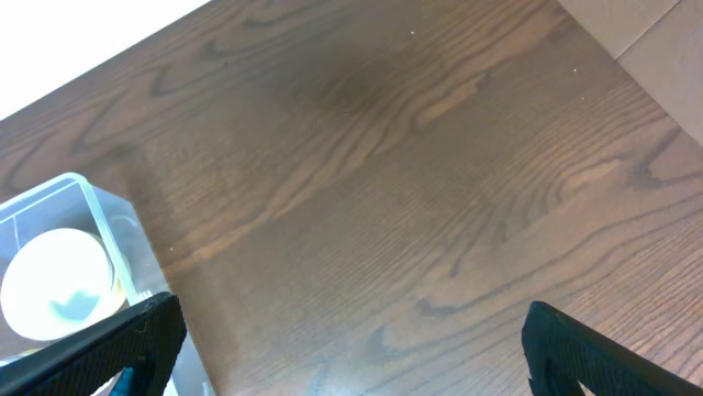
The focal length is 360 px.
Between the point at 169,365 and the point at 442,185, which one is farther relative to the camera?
the point at 442,185

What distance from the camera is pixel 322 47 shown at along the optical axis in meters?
0.509

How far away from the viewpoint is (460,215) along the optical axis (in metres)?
0.441

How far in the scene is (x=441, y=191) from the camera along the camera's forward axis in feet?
1.475

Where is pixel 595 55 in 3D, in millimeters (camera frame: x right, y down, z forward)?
(336, -191, 479)

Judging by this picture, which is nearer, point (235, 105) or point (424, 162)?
point (424, 162)

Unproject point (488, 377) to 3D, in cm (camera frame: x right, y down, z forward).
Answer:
(15.7, 20.4, 39.8)

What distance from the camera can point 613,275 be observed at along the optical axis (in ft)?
1.357

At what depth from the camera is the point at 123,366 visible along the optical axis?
7.4 cm

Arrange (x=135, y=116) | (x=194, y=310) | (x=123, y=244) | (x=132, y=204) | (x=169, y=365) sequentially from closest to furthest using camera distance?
(x=169, y=365) → (x=123, y=244) → (x=194, y=310) → (x=132, y=204) → (x=135, y=116)

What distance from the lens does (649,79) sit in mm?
464

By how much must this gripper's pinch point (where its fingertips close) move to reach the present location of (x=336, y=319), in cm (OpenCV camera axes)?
(-1.4, 11.1, 32.8)

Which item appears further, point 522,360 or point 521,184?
point 521,184

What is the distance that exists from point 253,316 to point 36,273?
246mm

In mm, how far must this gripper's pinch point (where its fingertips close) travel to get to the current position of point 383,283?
344

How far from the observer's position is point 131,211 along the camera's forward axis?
1.503 feet

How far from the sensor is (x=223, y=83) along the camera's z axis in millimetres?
506

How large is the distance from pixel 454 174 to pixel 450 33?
208 mm

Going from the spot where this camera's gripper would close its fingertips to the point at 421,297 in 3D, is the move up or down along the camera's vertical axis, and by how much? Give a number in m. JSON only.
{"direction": "down", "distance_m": 0.085}

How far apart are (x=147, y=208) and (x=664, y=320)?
0.639 metres

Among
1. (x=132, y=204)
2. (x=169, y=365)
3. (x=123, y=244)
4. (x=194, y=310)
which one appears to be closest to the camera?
(x=169, y=365)

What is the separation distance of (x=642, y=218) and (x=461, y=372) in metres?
0.286

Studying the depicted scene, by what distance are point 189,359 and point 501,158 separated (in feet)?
1.464

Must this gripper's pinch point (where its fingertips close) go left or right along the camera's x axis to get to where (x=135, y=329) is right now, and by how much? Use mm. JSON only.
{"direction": "left", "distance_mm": 47}

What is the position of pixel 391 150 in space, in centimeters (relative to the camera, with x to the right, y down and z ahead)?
(5.7, -6.1, 46.7)

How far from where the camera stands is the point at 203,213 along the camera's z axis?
464 mm

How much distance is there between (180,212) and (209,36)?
0.870 ft
